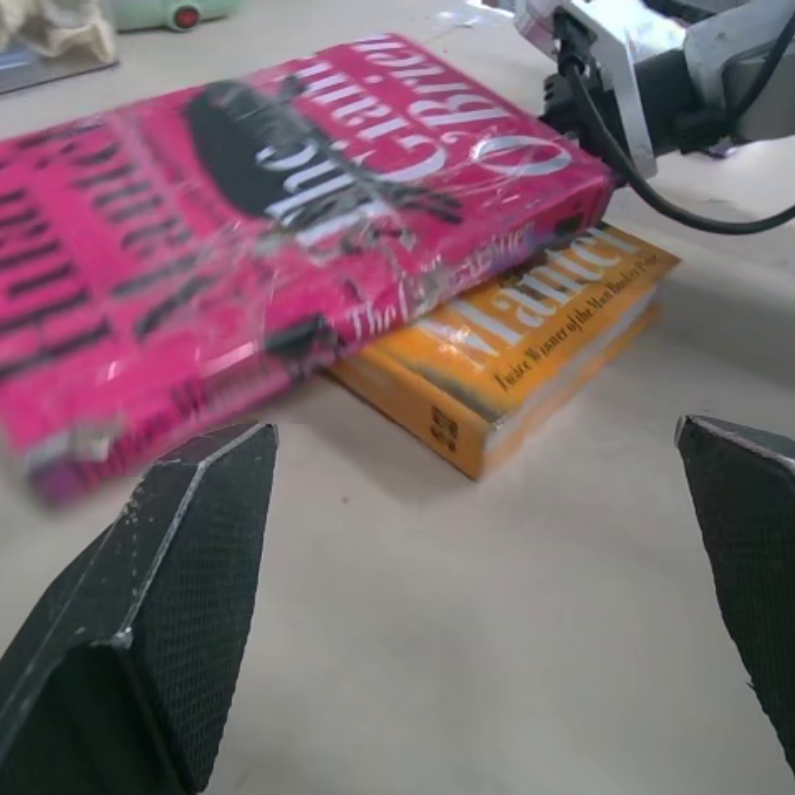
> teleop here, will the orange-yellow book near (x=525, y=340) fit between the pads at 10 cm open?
yes
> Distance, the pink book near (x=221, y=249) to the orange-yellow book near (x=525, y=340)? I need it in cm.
around 10.9 cm
